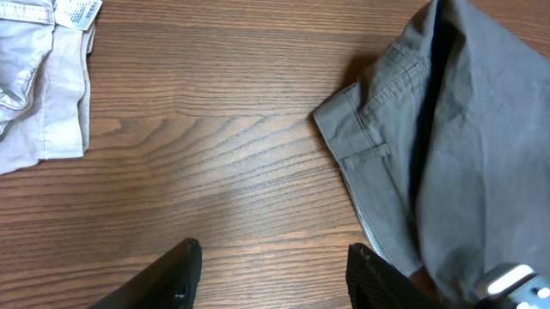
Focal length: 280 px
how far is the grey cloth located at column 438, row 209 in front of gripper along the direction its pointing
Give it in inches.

6.0 inches

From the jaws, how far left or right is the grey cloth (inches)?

Right 6.3 inches

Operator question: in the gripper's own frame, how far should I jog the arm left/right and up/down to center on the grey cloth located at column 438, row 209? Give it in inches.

Right 6.3 inches, down 3.7 inches

